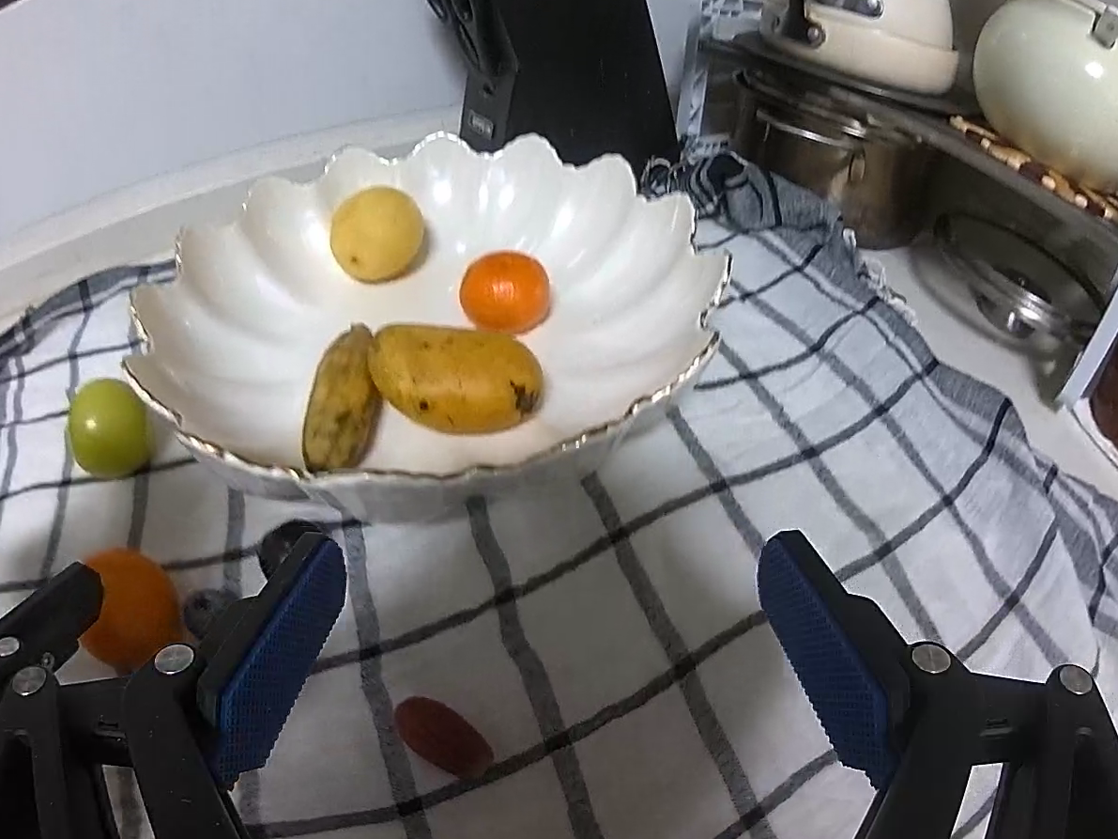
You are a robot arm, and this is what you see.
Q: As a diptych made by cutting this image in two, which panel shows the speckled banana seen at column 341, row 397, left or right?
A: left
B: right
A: A
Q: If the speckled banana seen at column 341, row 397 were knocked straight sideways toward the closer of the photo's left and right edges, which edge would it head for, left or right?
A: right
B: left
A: B
